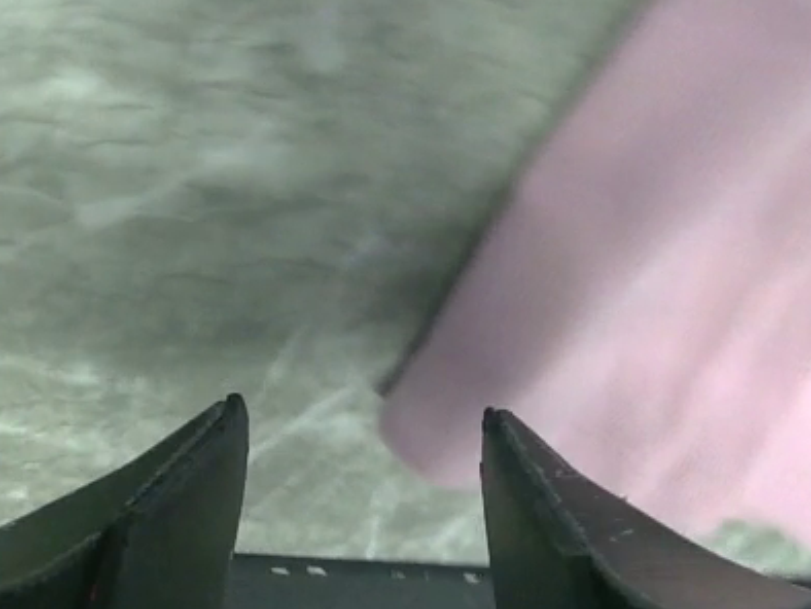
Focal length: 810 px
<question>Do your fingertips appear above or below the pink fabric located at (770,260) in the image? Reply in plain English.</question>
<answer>The fingertips appear below the pink fabric located at (770,260) in the image.</answer>
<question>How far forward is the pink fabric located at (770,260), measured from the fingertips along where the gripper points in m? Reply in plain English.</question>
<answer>Looking down the gripper's axis, the fingertips are behind the pink fabric by 0.067 meters.</answer>
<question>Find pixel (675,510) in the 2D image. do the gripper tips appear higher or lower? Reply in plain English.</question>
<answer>The gripper tips are higher in the 2D image.</answer>
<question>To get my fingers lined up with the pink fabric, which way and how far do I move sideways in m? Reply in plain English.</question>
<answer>To be in line with the pink fabric, the fingertips should slide 0.103 meters right.</answer>
